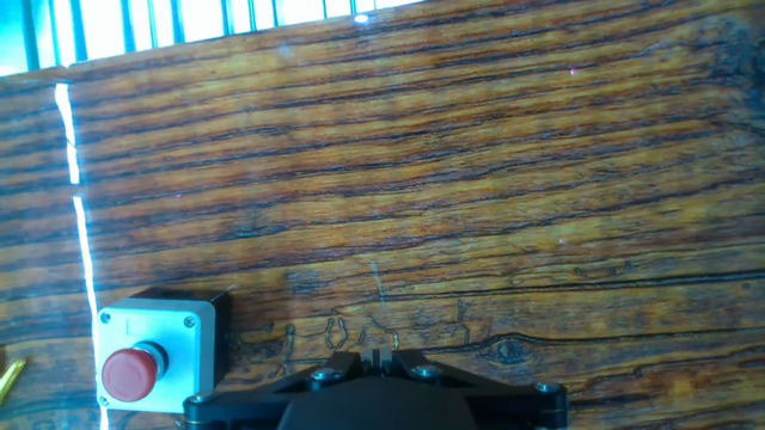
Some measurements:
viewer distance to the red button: 33.9 cm
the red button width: 3.2 cm
